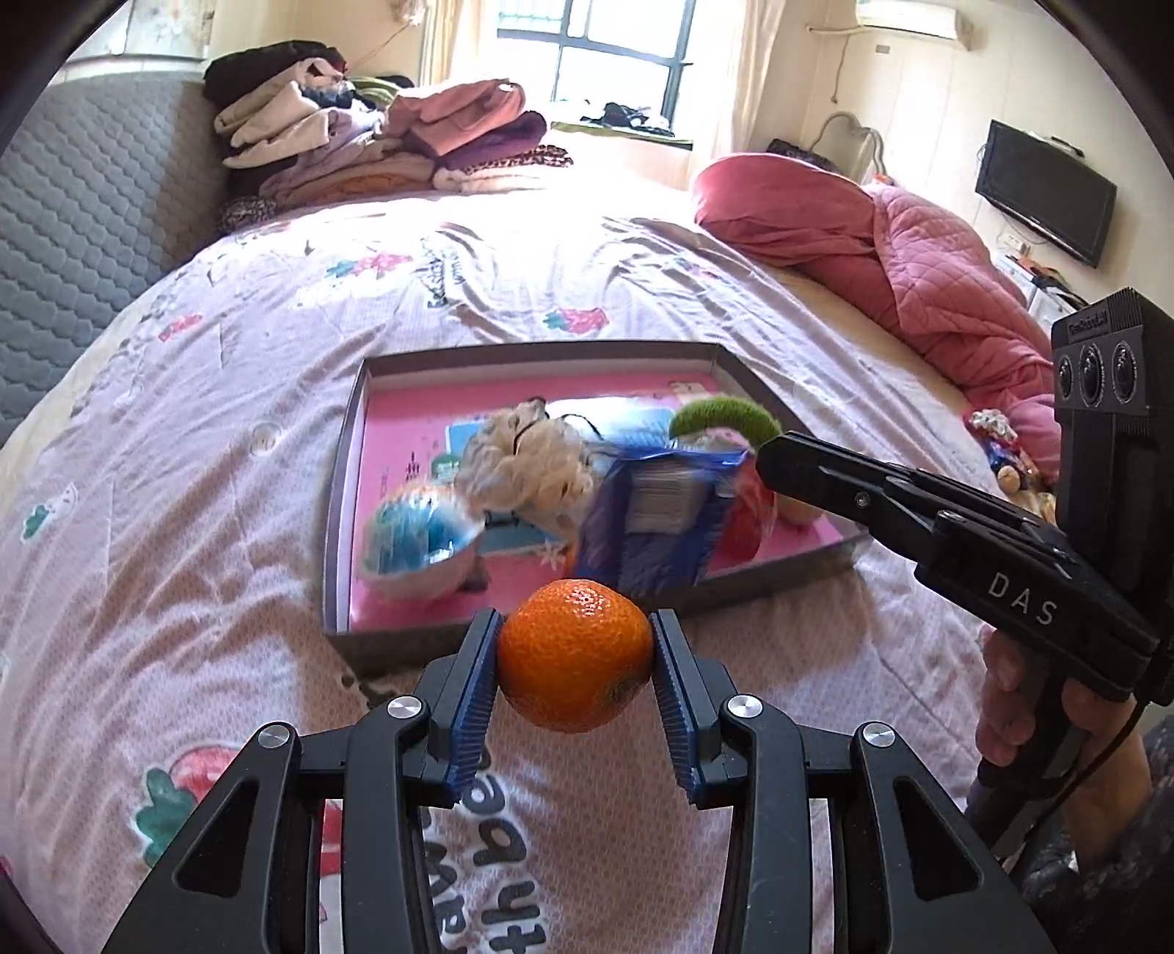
<question>If someone dragged the mandarin orange at pixel x=576, y=652 to the pale fluffy toy, would that drag bring the object closer to the camera or farther from it?</question>
<answer>Farther.</answer>
<question>Is the mandarin orange at pixel x=576, y=652 too wide to fit in the gripper, which opens to 2 cm? Answer yes or no.</question>
<answer>Yes.</answer>
<question>Vertically in the frame, which direction is the mandarin orange at pixel x=576, y=652 from the cardboard tray at pixel x=345, y=470: down or up?</question>
<answer>Down.</answer>
<question>quick one: does the cardboard tray at pixel x=345, y=470 move right or left to get to the mandarin orange at pixel x=576, y=652?</question>
<answer>Right.</answer>
<question>Which direction, right or left, would a robot push the pale fluffy toy to get it to the cardboard tray at pixel x=345, y=470?</question>
<answer>Left.</answer>
<question>Moving the mandarin orange at pixel x=576, y=652 toward the pale fluffy toy: up or down, as seen in the picture?</question>
<answer>Up.</answer>
<question>The mandarin orange at pixel x=576, y=652 stays put while the cardboard tray at pixel x=345, y=470 is moved to it. Is that move closer to the camera or farther from the camera?</question>
<answer>Closer.</answer>
